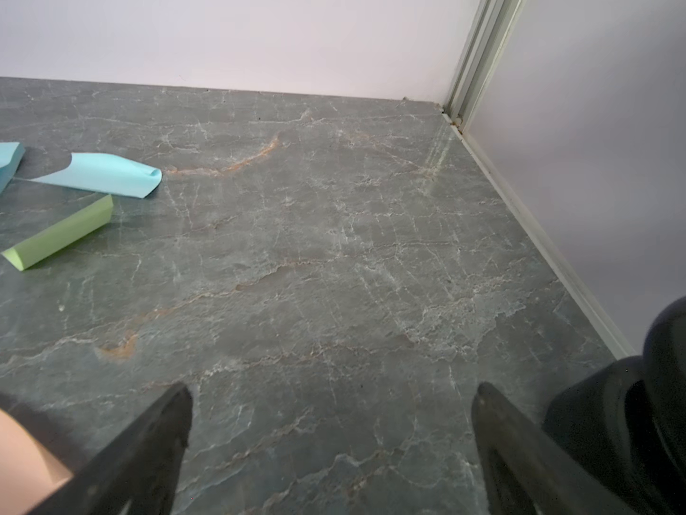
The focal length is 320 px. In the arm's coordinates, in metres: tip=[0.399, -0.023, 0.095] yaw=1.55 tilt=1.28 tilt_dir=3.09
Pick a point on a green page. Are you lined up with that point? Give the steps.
Green page: at (90, 217)
Going straight down, the gripper lands at: (313, 472)
Error right in the image ≈ -0.157 m
Error up in the image ≈ 0.122 m
Image right, in the arm's axes = (cos(yaw), sin(yaw)) = (cos(1.55), sin(1.55)) = (0.021, 1.000)
Image up, in the arm's axes = (-sin(yaw), cos(yaw)) = (-1.000, 0.021)
Move = error right × image right + error up × image up = -0.157 × (0.021, 1.000) + 0.122 × (-1.000, 0.021) = (-0.125, -0.154) m
Goal = tip + move = (0.399, -0.023) + (-0.125, -0.154) = (0.274, -0.177) m
Length of the move = √((-0.125)² + (-0.154)²) = 0.198 m
Lined up (within 0.02 m)? 0.198 ≥ 0.02, so no
